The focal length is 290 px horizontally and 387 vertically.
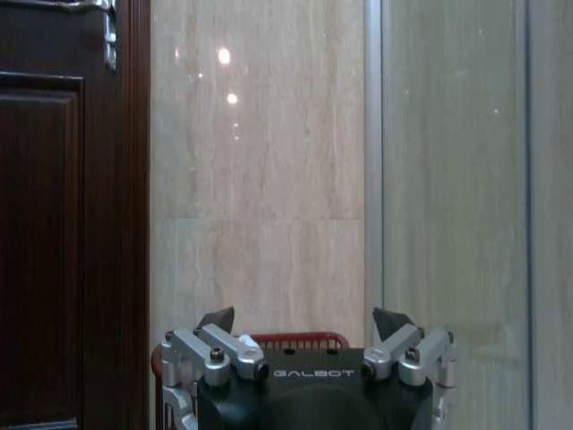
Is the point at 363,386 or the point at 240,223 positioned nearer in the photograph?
the point at 363,386

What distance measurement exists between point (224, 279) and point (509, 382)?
51.0cm

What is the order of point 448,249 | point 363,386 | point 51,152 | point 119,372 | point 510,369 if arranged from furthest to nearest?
point 51,152
point 119,372
point 448,249
point 510,369
point 363,386

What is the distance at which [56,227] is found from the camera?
696mm

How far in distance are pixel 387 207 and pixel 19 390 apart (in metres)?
0.90

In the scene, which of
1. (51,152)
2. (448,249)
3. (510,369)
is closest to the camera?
(510,369)

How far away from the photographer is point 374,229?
2.138ft

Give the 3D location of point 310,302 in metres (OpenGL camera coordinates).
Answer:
(0.043, -0.141, -0.675)

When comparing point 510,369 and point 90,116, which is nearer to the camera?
point 510,369

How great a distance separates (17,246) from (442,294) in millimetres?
917

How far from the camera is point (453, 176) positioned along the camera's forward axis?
1.460ft

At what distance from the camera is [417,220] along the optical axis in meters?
0.53

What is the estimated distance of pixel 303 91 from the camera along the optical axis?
0.69m

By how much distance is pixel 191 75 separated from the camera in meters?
0.65

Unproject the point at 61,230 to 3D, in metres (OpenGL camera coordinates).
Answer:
(-0.556, -0.018, -0.697)

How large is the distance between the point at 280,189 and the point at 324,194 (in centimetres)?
10.4

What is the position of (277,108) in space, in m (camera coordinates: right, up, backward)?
(-0.033, 0.195, -0.678)

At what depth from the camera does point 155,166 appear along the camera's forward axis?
2.083 feet

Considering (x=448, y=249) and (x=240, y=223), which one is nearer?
(x=448, y=249)

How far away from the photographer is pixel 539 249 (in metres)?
0.32

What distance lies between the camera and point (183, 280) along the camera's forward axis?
2.085 feet

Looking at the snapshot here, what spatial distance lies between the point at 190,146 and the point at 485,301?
1.917ft

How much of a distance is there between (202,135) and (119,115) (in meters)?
0.18
